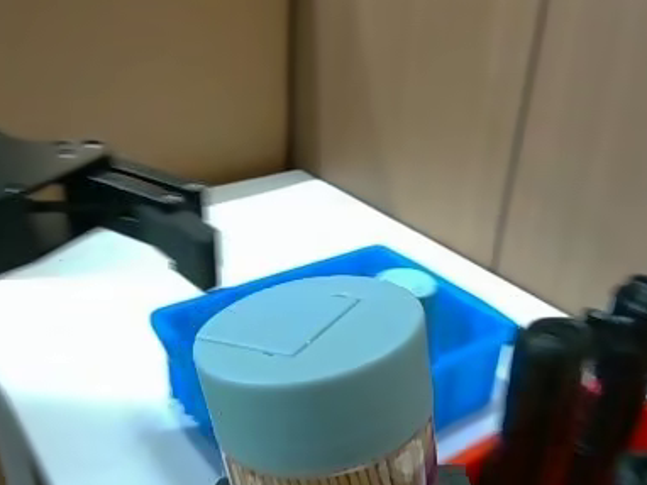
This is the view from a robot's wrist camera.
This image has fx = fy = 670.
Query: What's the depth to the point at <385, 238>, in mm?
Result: approximately 805mm
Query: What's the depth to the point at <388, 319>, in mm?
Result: approximately 127mm
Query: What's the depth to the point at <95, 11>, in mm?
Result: approximately 761mm
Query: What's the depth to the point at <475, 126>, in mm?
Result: approximately 713mm
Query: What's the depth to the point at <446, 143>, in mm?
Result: approximately 752mm
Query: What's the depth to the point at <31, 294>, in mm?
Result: approximately 656mm
